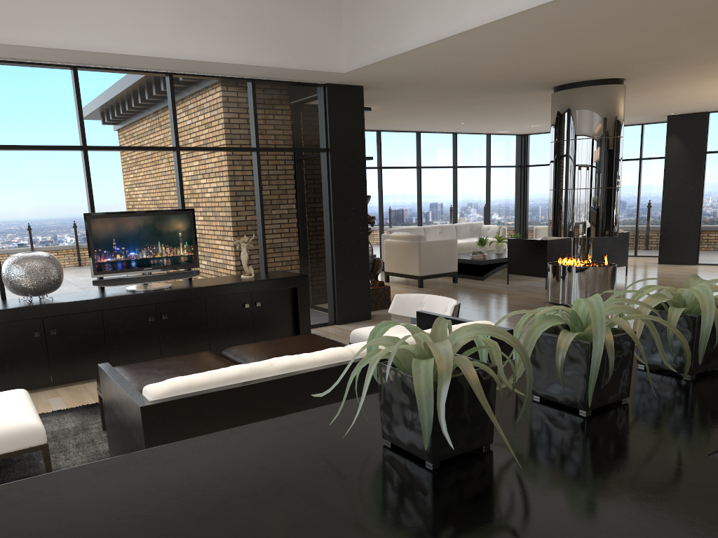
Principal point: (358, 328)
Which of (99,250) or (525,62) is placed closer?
(99,250)

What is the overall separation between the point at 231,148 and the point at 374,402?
563 cm

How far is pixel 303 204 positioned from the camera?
7.02m

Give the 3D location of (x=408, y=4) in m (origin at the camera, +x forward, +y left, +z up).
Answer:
(5.35, -0.43, 2.80)

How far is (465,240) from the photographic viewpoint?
498 inches

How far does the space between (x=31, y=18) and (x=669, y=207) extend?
425 inches

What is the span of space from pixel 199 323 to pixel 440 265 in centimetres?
532

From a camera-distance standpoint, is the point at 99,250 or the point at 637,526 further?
the point at 99,250

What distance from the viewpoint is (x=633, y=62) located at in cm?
635

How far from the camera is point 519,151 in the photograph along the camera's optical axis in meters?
14.2

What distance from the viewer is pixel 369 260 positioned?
8207 mm

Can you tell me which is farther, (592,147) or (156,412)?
(592,147)

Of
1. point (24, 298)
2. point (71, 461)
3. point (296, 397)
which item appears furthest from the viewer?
point (24, 298)

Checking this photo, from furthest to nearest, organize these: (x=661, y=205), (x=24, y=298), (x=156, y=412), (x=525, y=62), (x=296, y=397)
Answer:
(x=661, y=205) → (x=525, y=62) → (x=24, y=298) → (x=296, y=397) → (x=156, y=412)

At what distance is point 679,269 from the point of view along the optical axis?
11098 millimetres

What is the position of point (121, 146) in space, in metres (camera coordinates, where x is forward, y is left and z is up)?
(5.83, 2.23, 1.71)

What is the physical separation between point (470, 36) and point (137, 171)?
130 inches

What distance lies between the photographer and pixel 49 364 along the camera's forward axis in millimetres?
5621

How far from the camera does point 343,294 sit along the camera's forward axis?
7382mm

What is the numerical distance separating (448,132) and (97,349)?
379 inches

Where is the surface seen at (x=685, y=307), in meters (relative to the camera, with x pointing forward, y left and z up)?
(1.47, -0.77, 0.05)

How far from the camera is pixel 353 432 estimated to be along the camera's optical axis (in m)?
1.17

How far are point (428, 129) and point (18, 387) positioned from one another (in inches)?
368
